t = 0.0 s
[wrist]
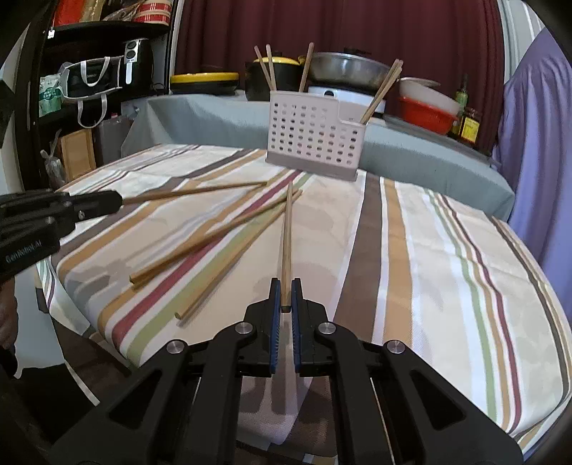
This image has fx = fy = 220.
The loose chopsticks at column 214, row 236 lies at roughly 206 millimetres from the camera.
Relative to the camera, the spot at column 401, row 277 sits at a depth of 182 millimetres.
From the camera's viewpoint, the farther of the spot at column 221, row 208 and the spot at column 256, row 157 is the spot at column 256, row 157.
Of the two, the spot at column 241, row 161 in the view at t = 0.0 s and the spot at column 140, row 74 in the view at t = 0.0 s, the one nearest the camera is the spot at column 241, row 161 in the view at t = 0.0 s.
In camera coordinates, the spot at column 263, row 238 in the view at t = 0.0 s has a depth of 215 millimetres.
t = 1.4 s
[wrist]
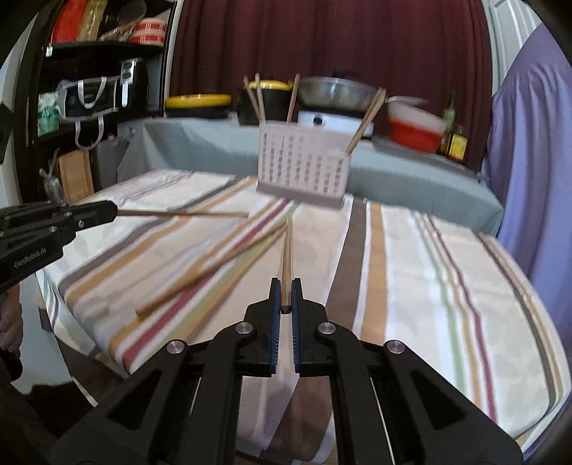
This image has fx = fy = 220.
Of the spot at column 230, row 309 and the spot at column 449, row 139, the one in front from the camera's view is the spot at column 230, row 309.
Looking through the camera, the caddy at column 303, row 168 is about 402 millimetres away.
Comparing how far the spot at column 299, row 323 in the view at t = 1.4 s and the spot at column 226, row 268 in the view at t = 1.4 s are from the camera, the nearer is the spot at column 299, row 323 in the view at t = 1.4 s.
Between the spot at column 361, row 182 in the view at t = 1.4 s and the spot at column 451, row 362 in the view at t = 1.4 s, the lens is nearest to the spot at column 451, row 362 in the view at t = 1.4 s.
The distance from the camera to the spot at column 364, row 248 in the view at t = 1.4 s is 298 millimetres.
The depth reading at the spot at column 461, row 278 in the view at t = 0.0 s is 181 millimetres.
